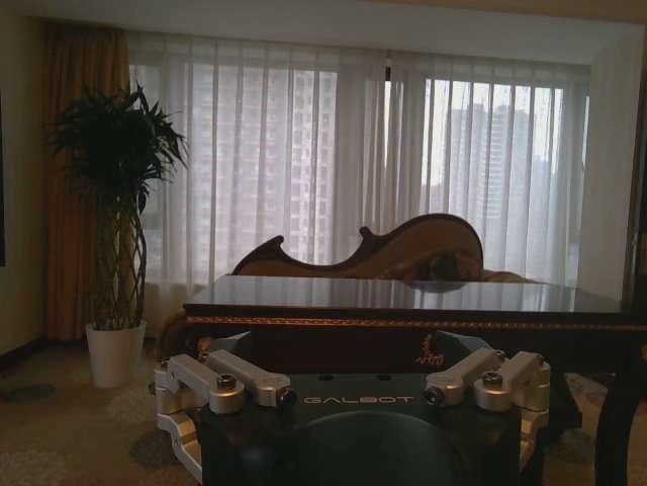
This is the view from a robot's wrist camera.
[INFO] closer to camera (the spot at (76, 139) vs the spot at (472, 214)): spot at (76, 139)
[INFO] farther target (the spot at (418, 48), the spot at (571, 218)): spot at (571, 218)
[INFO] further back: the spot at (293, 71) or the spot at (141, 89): spot at (293, 71)
